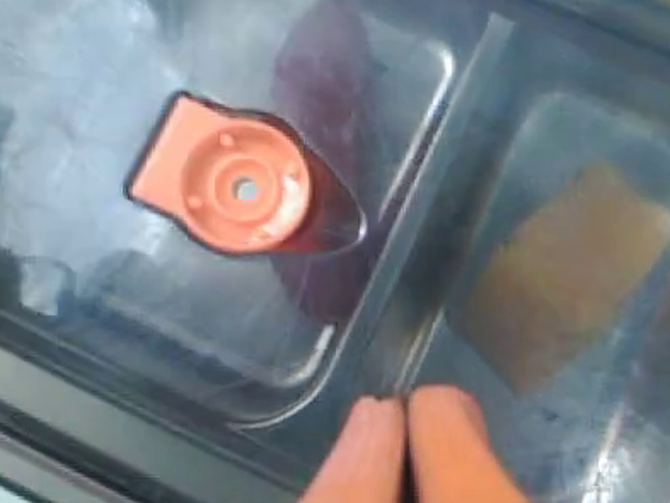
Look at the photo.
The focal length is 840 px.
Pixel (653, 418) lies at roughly two hundred thirty-seven millimetres from the camera.
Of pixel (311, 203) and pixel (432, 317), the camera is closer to pixel (311, 203).
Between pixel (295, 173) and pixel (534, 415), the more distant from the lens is pixel (534, 415).
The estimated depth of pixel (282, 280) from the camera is two hundred fifty-four millimetres.
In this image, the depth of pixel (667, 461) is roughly two hundred thirty-four millimetres.
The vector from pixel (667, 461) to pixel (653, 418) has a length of twelve millimetres.
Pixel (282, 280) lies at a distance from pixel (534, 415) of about eighty-four millimetres.
